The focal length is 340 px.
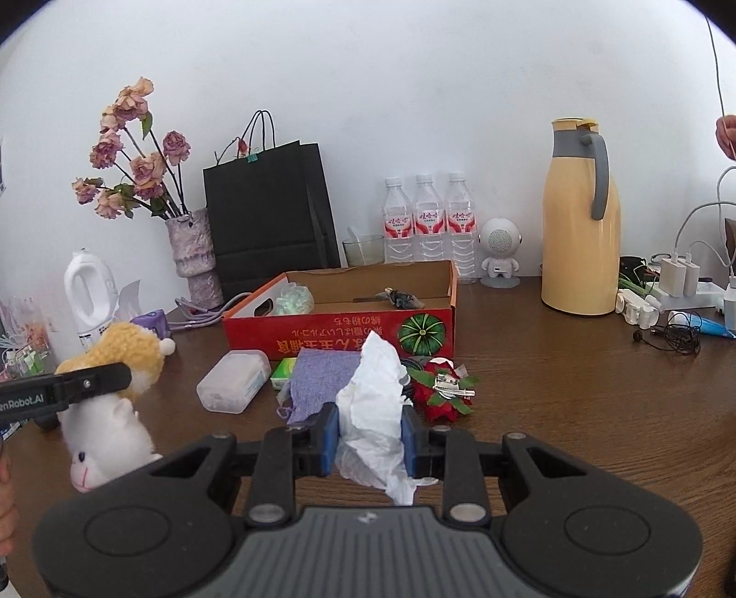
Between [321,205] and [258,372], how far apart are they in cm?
40.1

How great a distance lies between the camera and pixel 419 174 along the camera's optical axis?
24.94 inches

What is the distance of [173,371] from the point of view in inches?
19.10

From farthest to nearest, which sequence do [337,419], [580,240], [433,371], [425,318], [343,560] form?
1. [580,240]
2. [425,318]
3. [433,371]
4. [337,419]
5. [343,560]

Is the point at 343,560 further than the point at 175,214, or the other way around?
the point at 175,214

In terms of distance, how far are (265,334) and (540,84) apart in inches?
27.60

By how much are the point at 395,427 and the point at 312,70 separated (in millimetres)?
755

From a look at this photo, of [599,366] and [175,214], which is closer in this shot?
[599,366]

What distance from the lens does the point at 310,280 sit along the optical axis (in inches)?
25.48

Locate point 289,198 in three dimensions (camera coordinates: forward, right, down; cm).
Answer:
(59.9, -15.2, -25.2)

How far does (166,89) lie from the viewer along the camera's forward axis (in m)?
0.62

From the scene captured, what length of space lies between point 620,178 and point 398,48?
54.0cm

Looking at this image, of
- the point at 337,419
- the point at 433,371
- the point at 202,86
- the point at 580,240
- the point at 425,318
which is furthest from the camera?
the point at 202,86

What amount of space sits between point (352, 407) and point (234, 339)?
0.39 meters

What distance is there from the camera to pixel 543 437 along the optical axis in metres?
0.27

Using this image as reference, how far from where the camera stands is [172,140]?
0.52 metres

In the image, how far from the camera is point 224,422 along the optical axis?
1.170 feet

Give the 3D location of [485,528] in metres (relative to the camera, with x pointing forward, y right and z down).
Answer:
(0.052, 0.021, 0.036)

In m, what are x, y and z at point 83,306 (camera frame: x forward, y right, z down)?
(0.488, -0.556, -0.049)

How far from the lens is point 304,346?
451 mm

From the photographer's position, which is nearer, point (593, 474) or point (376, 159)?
point (593, 474)

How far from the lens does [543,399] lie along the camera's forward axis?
31.6cm

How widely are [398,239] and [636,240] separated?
54.8cm
